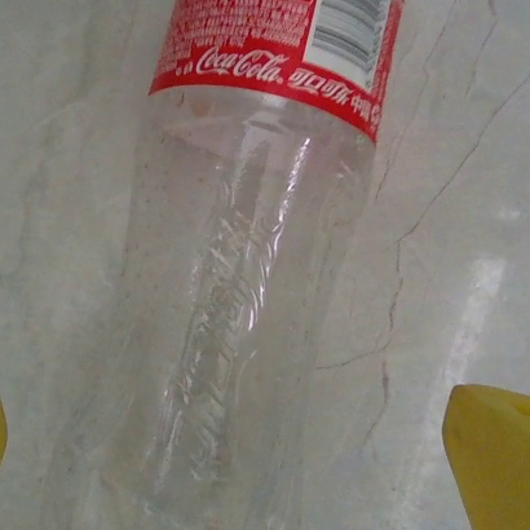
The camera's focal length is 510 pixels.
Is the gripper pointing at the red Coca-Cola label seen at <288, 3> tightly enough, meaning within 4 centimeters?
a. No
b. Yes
a. No
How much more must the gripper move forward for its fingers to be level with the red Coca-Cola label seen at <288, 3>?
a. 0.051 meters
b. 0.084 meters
a. 0.051 meters
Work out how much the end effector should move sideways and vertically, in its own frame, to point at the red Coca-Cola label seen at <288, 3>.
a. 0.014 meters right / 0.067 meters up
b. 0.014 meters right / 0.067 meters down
a. 0.014 meters right / 0.067 meters up
